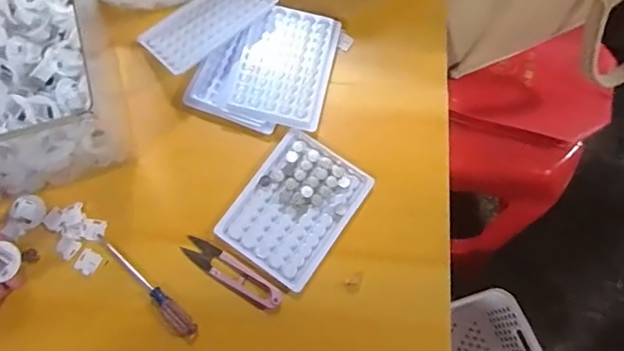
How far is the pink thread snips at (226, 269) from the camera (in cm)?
43.7
